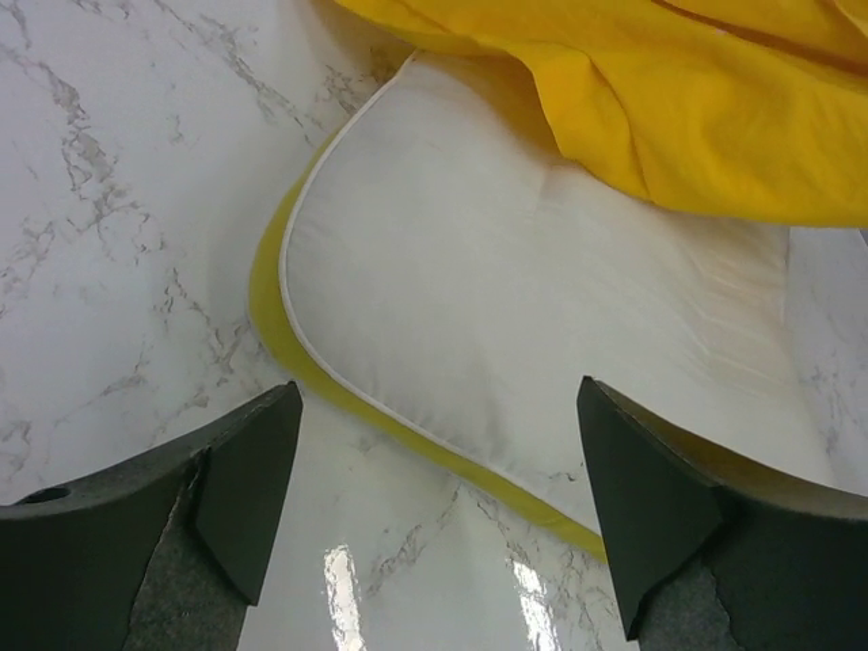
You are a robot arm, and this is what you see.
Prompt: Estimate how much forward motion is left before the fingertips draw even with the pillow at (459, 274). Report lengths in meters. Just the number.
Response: 0.085

